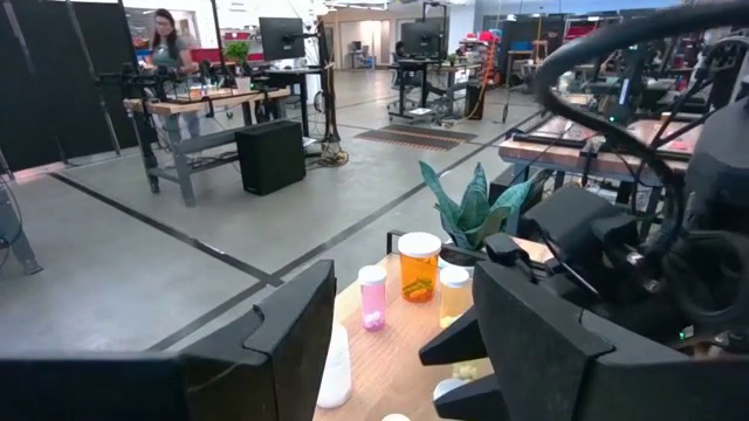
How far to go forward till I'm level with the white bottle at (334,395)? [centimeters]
Around 13.7 cm

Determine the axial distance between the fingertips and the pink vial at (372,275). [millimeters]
Around 222 mm

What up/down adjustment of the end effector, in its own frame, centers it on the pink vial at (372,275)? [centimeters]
Down 12.2 cm

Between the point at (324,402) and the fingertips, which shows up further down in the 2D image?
The point at (324,402)

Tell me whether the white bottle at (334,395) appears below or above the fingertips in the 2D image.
Below

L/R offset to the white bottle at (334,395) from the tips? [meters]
Left 0.045 m

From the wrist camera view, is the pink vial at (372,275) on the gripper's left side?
Yes

